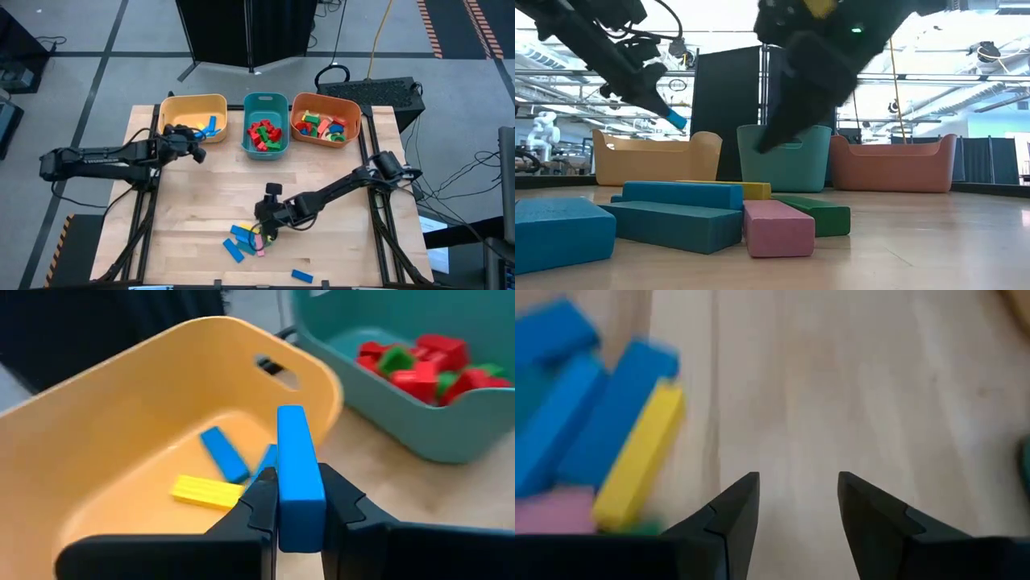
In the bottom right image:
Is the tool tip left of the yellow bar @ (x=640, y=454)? No.
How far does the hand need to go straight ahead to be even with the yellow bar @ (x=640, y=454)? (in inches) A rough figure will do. 1 inch.
